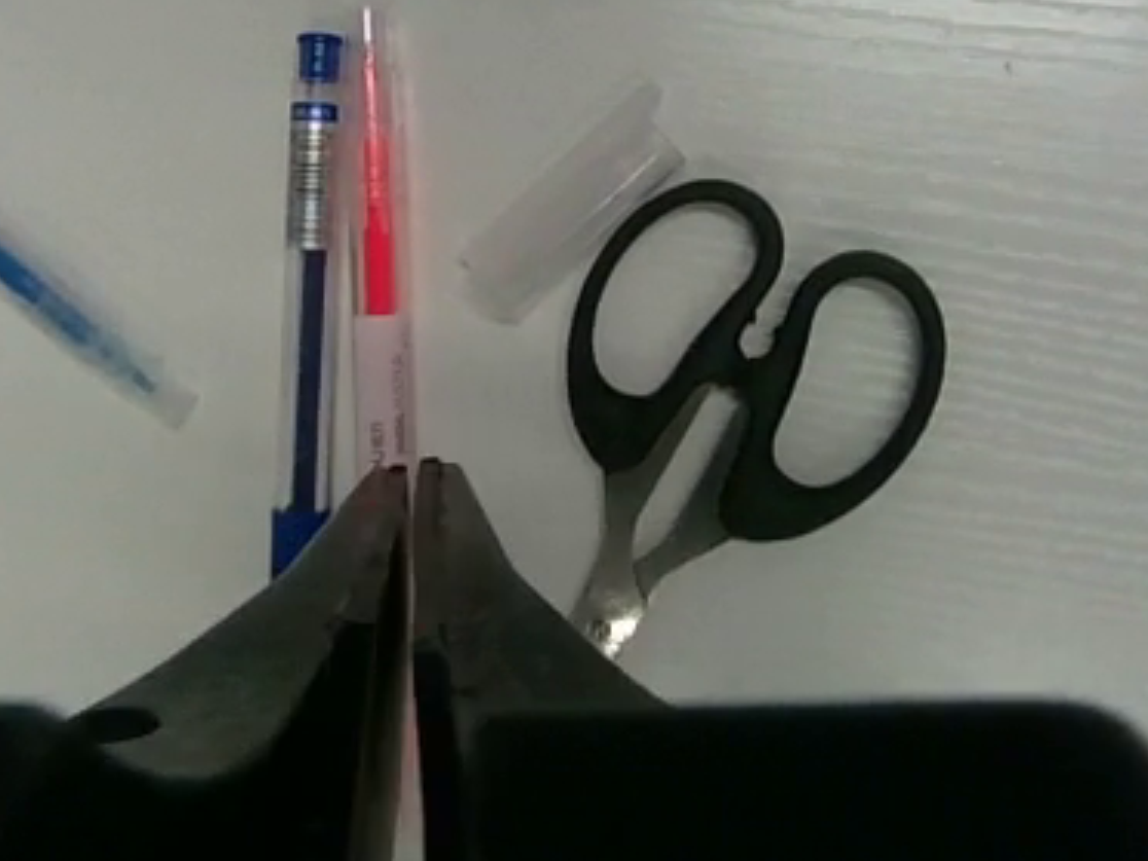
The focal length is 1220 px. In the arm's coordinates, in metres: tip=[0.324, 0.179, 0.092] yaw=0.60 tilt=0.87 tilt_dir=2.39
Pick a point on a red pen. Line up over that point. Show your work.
Red pen: at (384, 371)
Where the gripper would land: (521, 436)
Offset right in the picture ~ -0.024 m
Offset up in the picture ~ 0.011 m
Picture right, in the arm's axes = (cos(yaw), sin(yaw)) = (cos(0.60), sin(0.60)) = (0.825, 0.565)
Picture up, in the arm's axes = (-sin(yaw), cos(yaw)) = (-0.565, 0.825)
Move = offset right * picture right + offset up * picture up = -0.024 * (0.825, 0.565) + 0.011 * (-0.565, 0.825) = (-0.026, -0.004) m
New position = tip + move = (0.324, 0.179) + (-0.026, -0.004) = (0.298, 0.175) m
Length of the move = sqrt((-0.026)**2 + (-0.004)**2) = 0.026 m
Lined up before moving (within 0.02 m)? 0.026 >= 0.02, so no
